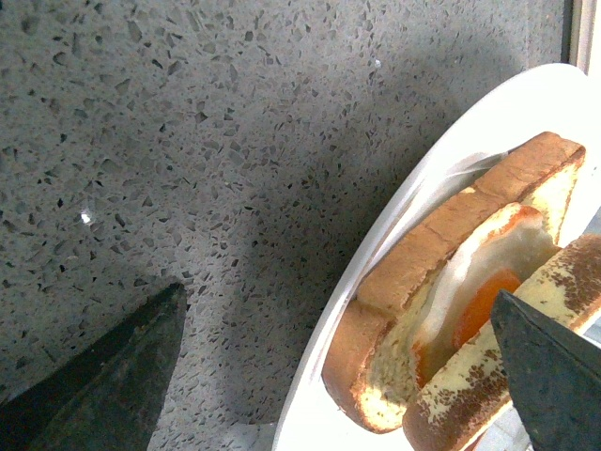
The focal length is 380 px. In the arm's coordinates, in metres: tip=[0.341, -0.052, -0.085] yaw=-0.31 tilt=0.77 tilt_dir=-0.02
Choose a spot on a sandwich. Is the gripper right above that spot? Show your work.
Sandwich: pixel (423, 263)
Going straight down, the gripper lands at: (281, 271)
Gap right in the image: about 0.048 m
Gap up in the image: about -0.003 m
Image right, in the arm's axes = (cos(yaw), sin(yaw)) = (cos(-0.31), sin(-0.31)) = (0.952, -0.305)
Image up, in the arm's axes = (-sin(yaw), cos(yaw)) = (0.305, 0.952)
Move = gap right * image right + gap up * image up = 0.048 * (0.952, -0.305) + (-0.003) * (0.305, 0.952) = (0.045, -0.017) m
Target = tip + move = (0.341, -0.052) + (0.045, -0.017) = (0.386, -0.069) m
Distance to move = sqrt(0.045^2 + (-0.017)^2) = 0.048 m
Lined up (within 0.02 m)? 0.048 >= 0.02, so no
